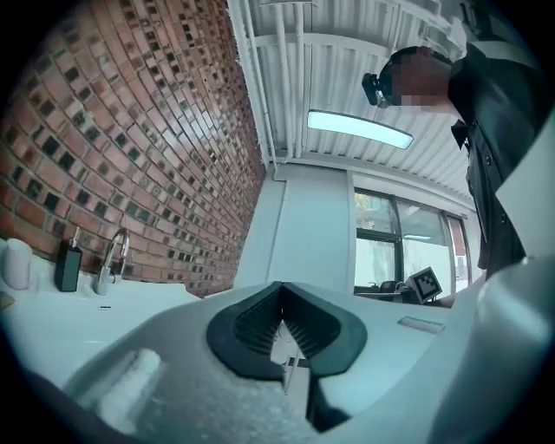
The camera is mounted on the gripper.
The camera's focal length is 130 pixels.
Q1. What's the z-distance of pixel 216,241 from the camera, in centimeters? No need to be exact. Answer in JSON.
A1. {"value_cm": 102}

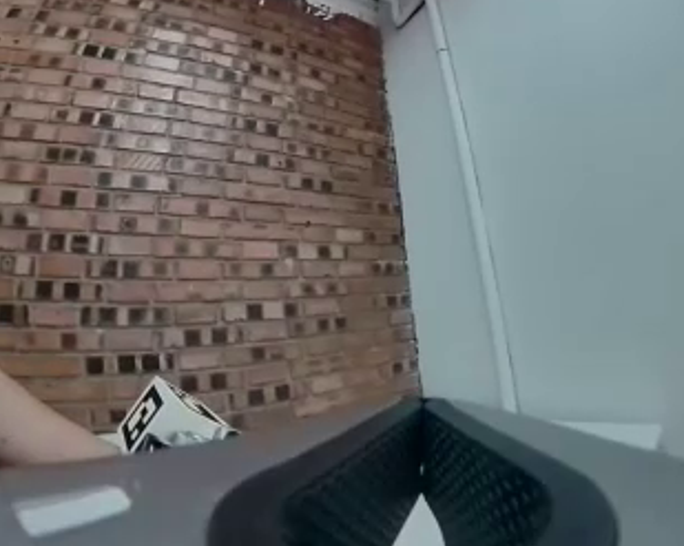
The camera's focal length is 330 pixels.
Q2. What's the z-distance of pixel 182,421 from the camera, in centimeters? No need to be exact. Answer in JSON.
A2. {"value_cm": 27}

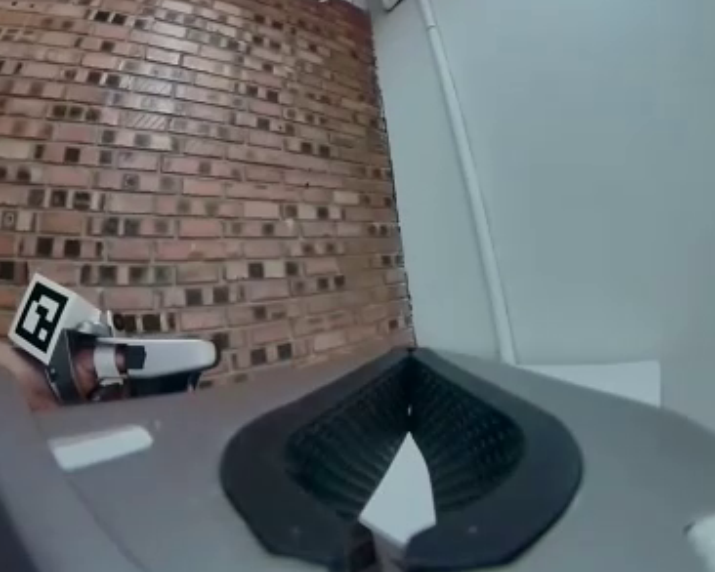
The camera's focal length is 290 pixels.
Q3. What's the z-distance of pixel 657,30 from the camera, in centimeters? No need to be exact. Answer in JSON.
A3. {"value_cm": 29}

